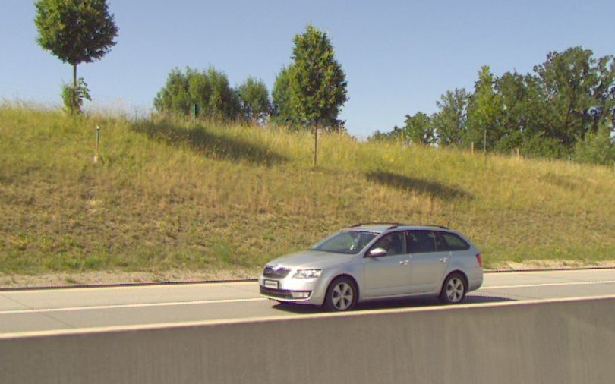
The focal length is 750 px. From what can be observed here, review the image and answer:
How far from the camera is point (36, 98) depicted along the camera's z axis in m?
28.5

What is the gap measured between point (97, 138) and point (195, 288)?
43.5 feet

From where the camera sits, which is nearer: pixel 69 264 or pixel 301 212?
pixel 69 264

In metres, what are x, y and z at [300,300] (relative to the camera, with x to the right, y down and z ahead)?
(-0.15, 1.90, 13.63)

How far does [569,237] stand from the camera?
3180cm

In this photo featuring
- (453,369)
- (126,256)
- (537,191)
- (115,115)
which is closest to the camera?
(453,369)

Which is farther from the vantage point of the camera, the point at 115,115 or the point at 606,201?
the point at 606,201

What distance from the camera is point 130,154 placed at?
85.6 feet

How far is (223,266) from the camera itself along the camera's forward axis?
19855 mm

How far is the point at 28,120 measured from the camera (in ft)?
87.8

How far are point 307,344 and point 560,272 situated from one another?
19.1 meters

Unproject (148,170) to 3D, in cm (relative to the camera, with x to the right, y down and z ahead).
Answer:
(-545, -72, 2513)

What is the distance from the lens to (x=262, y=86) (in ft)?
180

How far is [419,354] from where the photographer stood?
4533 mm

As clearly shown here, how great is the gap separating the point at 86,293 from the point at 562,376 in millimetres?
10309

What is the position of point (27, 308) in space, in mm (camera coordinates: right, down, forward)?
(-4421, 1769, 11408)

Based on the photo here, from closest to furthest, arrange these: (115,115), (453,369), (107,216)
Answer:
1. (453,369)
2. (107,216)
3. (115,115)

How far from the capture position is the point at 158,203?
23.1 meters

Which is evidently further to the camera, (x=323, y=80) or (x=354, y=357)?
(x=323, y=80)

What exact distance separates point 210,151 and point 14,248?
11.4 m

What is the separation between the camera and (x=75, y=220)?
2074cm

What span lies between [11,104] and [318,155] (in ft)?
41.9

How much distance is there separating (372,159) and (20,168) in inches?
651
